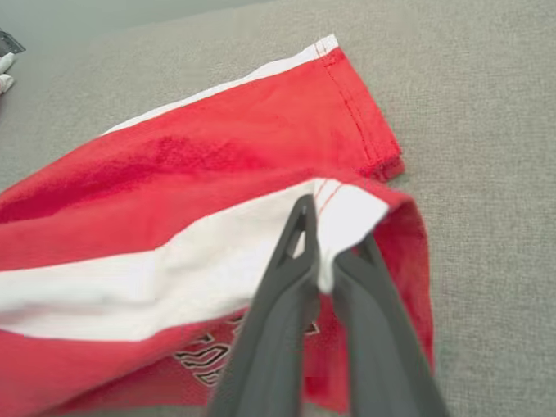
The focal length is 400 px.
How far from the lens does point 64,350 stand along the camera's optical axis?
16.0 cm

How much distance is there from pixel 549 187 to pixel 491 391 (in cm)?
10.7

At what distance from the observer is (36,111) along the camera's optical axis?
0.436 meters

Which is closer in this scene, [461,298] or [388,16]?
[461,298]

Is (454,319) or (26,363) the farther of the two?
(454,319)

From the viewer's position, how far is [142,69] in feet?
1.334

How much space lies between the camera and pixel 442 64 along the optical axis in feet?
0.879

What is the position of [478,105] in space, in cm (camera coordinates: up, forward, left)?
(6.4, 24.0, -12.6)

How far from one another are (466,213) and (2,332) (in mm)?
220

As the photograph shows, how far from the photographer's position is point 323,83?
0.284m

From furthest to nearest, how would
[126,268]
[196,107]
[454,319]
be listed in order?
[196,107] → [454,319] → [126,268]

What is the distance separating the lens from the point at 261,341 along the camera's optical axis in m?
0.068

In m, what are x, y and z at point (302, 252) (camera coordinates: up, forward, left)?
(-0.009, 0.087, -0.005)

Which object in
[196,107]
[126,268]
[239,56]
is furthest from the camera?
[239,56]

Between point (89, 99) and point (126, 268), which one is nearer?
point (126, 268)

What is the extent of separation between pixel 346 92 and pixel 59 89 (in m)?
0.337

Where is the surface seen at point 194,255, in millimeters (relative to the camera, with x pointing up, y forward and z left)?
(-16, 144, 28)

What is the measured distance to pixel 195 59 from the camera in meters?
0.381

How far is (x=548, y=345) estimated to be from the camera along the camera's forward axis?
6.77 inches

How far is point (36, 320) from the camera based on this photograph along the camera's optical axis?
16.8 cm

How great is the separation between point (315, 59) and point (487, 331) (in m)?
0.217

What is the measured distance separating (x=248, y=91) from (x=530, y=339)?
0.782 ft

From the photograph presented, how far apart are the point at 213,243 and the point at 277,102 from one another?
17.3 cm
